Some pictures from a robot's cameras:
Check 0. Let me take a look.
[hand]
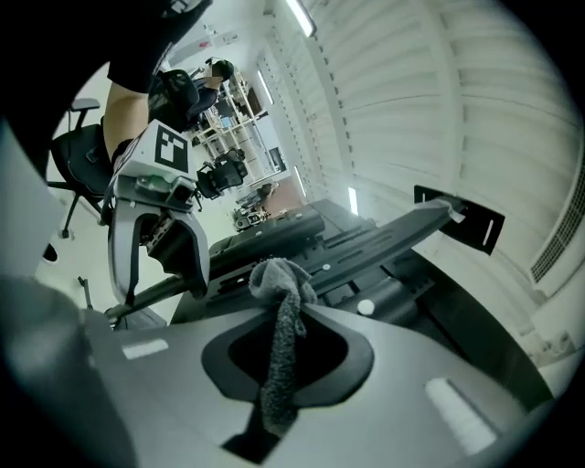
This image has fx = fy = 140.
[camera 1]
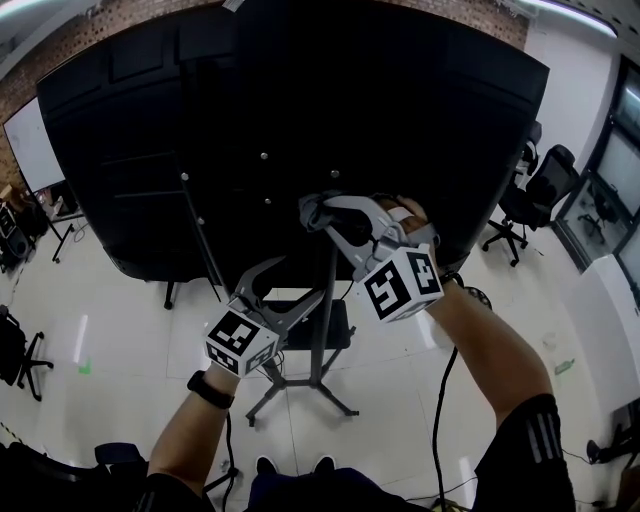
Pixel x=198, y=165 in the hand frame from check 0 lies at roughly 9.5 ft from the camera.
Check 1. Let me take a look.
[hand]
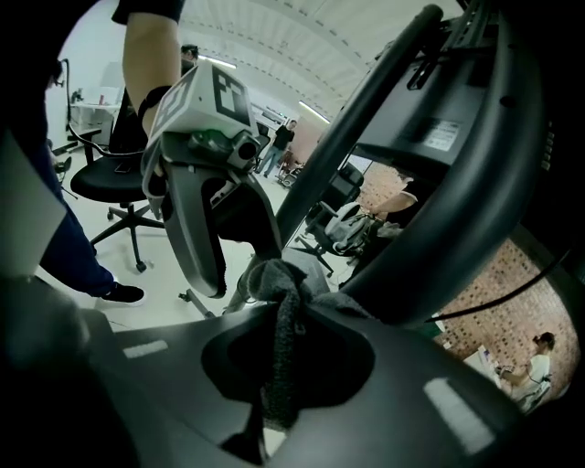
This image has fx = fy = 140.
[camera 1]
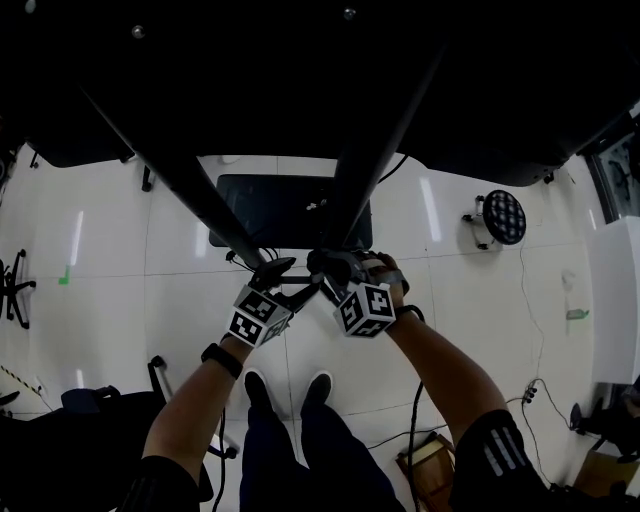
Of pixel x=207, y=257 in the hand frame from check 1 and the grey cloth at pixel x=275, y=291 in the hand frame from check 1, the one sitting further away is the grey cloth at pixel x=275, y=291 in the hand frame from check 1.
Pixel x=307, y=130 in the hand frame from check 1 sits 14.9 ft from the camera.
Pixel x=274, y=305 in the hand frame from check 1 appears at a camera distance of 0.3 ft.
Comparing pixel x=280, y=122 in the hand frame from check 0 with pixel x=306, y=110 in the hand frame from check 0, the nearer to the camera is pixel x=306, y=110 in the hand frame from check 0.
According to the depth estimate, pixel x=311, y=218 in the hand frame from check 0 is 0.9 ft from the camera.
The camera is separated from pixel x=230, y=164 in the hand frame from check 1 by 0.4 ft.
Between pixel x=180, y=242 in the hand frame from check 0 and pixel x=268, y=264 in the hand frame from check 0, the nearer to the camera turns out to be pixel x=268, y=264 in the hand frame from check 0.
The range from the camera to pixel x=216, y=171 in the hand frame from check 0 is 7.5 ft.
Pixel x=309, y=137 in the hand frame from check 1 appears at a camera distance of 15.3 ft.
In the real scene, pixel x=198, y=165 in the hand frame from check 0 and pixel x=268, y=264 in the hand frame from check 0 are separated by 13.4 ft, point to point.
